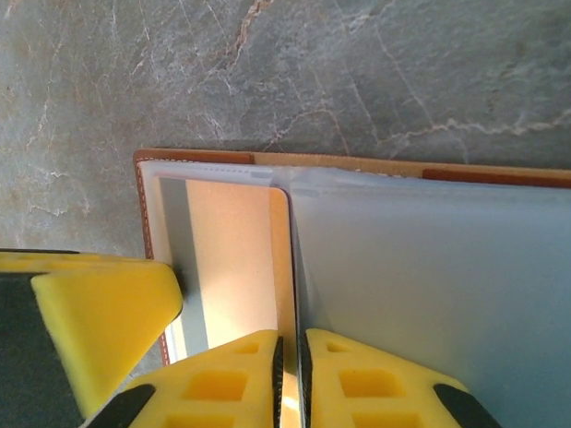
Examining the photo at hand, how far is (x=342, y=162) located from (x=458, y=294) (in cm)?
3.4

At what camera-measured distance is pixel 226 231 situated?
0.099 metres

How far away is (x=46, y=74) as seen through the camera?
0.545 ft

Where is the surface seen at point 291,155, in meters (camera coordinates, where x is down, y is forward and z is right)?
(-0.014, 0.085, 0.002)

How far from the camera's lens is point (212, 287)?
0.109 m

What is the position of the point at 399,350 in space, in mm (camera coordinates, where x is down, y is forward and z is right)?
(28, 73, 23)

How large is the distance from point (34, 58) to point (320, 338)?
0.184 metres

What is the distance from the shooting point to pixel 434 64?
0.062m

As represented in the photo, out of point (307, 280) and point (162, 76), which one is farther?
point (162, 76)

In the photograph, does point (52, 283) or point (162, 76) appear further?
point (162, 76)

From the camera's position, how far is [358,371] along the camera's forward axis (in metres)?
0.070

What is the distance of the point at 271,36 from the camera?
0.268ft

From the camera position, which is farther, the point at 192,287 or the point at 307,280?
the point at 192,287

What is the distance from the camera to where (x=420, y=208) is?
0.211 feet

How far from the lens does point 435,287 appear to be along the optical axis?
0.065m
